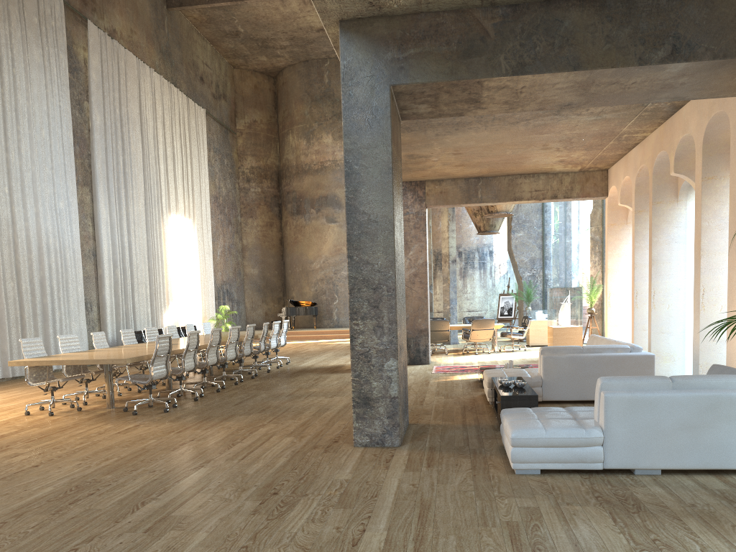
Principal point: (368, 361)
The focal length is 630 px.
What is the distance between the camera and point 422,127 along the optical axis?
30.0ft

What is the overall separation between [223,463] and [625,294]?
33.2 feet

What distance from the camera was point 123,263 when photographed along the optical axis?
17367 mm

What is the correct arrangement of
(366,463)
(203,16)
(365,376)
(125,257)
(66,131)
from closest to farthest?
(366,463) → (365,376) → (66,131) → (125,257) → (203,16)

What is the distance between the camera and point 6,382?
1262 centimetres

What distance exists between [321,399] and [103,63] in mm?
12847

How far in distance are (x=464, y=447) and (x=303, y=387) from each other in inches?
196

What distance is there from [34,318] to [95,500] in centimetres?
1067

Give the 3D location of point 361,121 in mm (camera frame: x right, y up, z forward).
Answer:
(-55, 2149, 5665)

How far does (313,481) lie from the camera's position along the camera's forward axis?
482cm

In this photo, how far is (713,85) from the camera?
590cm

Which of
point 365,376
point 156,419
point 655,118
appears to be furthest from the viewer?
point 655,118

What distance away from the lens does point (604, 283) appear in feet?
70.3

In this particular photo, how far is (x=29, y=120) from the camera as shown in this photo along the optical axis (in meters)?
13.6

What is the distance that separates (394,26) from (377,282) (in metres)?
2.24

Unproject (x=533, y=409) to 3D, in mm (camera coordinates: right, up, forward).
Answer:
(1463, -423, 5577)

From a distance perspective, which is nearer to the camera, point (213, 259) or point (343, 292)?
point (213, 259)

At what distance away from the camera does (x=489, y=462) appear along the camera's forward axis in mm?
5221

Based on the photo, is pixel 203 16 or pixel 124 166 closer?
pixel 124 166

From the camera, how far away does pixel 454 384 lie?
1020 centimetres

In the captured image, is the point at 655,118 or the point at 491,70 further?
the point at 655,118

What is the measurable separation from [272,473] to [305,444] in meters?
1.04

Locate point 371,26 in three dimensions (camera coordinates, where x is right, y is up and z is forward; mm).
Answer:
(35, 2959, 5576)
